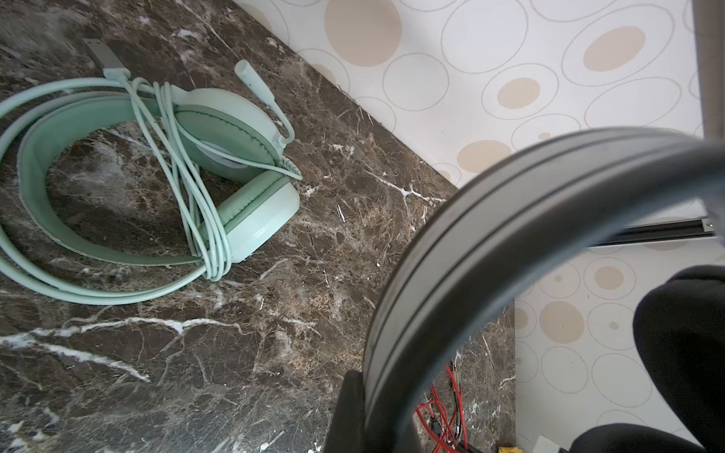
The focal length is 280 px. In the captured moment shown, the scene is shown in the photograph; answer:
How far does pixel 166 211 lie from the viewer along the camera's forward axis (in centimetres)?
28.7

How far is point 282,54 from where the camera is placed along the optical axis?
402 millimetres

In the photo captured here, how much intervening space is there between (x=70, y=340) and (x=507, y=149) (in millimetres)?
640

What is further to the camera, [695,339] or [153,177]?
[153,177]

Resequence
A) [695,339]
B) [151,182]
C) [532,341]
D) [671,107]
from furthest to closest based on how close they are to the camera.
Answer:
[532,341] → [671,107] → [151,182] → [695,339]

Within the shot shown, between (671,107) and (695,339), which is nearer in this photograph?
(695,339)

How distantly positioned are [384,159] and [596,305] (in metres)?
0.67

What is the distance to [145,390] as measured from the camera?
25.7cm

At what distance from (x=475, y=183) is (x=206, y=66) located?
0.37 m

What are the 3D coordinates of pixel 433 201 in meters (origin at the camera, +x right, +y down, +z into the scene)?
(0.153, -0.049, 0.590)

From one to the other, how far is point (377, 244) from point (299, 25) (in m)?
0.32

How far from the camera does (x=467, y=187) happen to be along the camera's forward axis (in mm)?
75

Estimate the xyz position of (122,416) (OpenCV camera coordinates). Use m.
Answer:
(-0.207, 0.153, 0.245)

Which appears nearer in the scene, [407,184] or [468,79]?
[468,79]

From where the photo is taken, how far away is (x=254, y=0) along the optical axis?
367 mm

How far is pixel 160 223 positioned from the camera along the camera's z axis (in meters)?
0.28

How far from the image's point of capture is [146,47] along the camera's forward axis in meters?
0.30

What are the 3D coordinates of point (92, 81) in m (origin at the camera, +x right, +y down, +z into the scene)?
(-0.216, -0.108, 0.229)

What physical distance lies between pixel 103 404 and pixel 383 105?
493 millimetres

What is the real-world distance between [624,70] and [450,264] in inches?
19.08

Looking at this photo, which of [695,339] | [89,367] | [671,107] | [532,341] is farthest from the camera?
[532,341]

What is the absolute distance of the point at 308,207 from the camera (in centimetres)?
39.3

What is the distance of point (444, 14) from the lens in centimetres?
34.3
